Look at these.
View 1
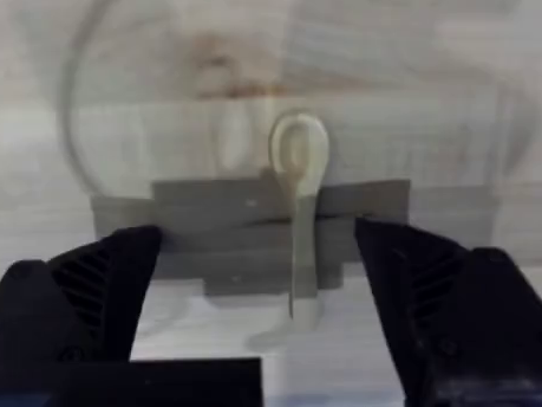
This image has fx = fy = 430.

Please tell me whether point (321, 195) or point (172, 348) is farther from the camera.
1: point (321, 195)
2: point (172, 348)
2
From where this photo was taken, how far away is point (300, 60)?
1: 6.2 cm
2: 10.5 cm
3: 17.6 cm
3
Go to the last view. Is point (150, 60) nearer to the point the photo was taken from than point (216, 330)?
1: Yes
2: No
1
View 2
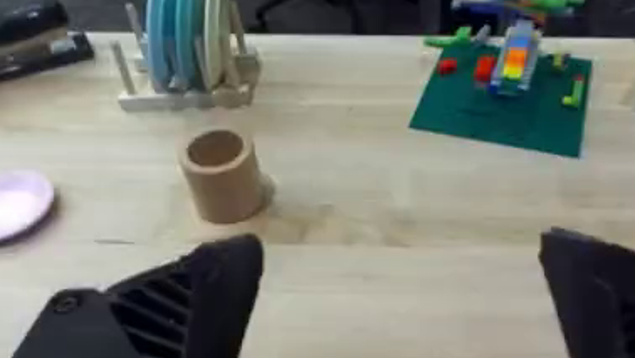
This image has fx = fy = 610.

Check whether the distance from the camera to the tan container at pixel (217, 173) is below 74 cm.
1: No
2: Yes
2
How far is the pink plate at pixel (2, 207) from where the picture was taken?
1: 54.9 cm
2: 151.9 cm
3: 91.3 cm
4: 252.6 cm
1
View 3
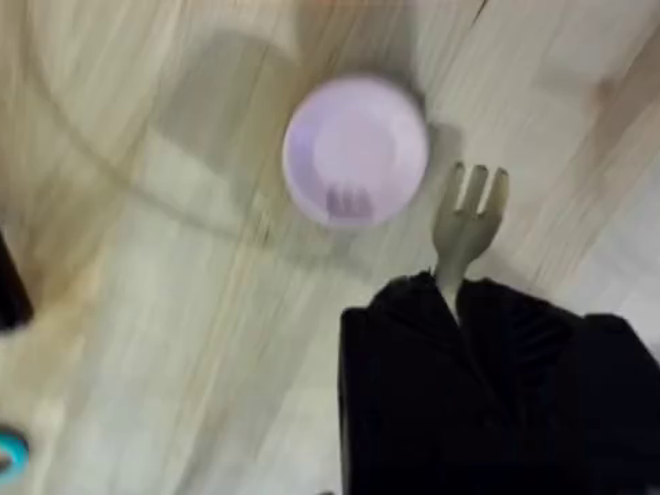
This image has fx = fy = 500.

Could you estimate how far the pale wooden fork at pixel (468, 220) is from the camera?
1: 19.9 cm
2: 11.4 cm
1
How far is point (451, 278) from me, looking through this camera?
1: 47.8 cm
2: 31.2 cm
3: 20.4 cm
3
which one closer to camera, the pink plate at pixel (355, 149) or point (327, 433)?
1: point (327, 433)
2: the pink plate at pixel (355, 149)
2
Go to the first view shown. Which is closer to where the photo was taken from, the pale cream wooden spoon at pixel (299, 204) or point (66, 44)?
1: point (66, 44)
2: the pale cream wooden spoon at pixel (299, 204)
1
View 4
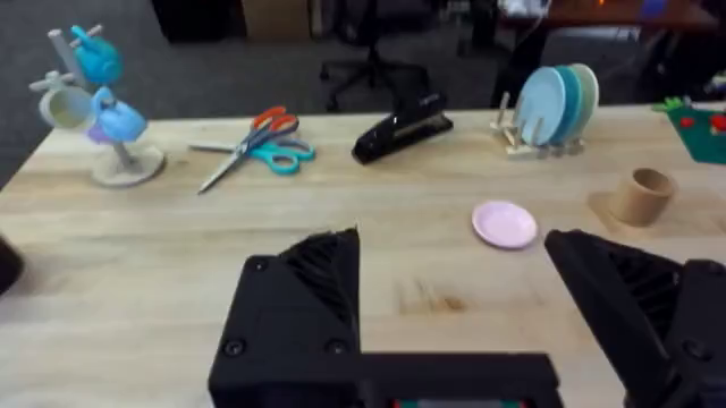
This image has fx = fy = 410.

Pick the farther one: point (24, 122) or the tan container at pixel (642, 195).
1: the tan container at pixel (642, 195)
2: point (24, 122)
2
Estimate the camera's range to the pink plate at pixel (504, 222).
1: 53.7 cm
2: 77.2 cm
1
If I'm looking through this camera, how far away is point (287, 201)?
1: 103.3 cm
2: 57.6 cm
2
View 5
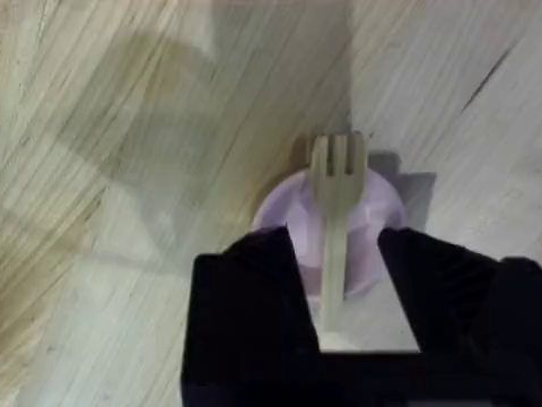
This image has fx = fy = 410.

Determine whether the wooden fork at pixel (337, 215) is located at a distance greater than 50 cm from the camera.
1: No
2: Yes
1
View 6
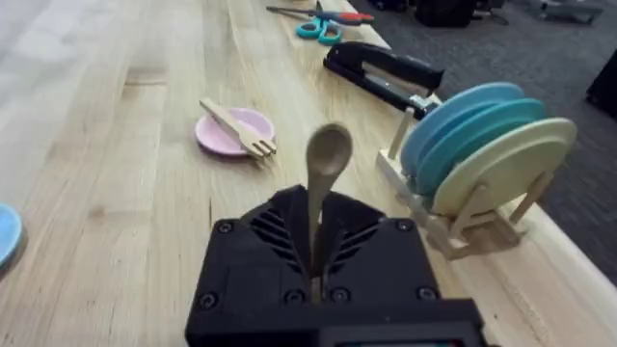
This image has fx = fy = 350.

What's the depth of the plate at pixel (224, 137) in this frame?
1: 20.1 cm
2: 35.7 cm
2
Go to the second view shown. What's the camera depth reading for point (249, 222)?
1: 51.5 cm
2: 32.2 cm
1
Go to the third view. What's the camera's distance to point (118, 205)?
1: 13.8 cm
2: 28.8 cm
2
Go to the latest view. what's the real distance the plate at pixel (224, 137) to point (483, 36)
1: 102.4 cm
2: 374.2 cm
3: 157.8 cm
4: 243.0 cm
2
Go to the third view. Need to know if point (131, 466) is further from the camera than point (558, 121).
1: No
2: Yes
2
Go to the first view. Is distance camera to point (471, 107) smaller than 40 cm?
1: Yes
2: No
1
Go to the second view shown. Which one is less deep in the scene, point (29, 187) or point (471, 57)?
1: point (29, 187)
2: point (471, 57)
1
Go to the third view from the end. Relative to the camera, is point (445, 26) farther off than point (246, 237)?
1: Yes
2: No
1
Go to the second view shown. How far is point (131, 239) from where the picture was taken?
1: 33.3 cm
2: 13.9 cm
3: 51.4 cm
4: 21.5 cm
3
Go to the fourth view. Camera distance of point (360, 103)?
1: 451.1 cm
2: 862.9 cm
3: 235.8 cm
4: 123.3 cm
3
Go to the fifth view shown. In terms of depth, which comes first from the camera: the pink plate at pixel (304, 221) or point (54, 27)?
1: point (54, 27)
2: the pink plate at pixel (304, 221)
1
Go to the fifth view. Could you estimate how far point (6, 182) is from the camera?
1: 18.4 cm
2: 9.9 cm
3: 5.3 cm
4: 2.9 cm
1
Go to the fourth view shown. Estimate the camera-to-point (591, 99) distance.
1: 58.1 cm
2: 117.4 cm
1
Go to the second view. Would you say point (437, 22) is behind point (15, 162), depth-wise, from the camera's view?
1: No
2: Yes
2
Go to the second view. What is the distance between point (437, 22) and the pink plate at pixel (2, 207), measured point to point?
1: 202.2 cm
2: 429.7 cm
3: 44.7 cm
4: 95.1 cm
1
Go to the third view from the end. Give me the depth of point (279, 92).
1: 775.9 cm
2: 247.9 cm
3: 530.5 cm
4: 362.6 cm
2
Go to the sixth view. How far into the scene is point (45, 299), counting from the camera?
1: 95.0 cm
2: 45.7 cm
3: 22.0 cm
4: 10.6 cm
3
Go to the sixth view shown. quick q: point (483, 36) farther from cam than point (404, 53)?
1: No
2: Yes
2
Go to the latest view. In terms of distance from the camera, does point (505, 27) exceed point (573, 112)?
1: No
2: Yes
2
